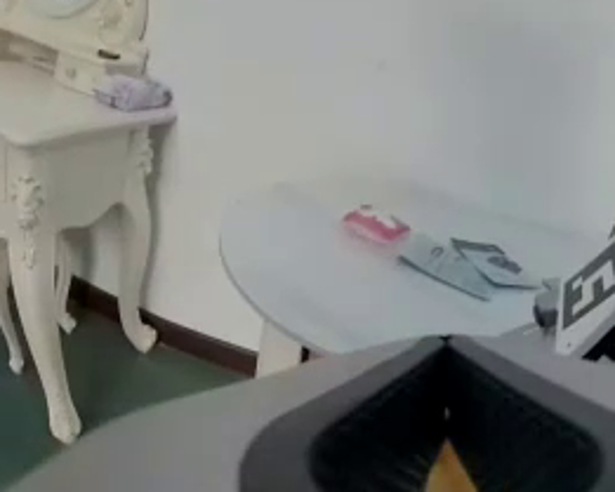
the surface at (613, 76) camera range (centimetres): 57.3
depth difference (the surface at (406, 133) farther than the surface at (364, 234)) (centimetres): 23.9
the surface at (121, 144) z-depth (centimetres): 81.4
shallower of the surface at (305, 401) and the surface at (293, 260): surface at (305, 401)
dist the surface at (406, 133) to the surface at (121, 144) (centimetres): 65.5
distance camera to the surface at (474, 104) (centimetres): 70.5
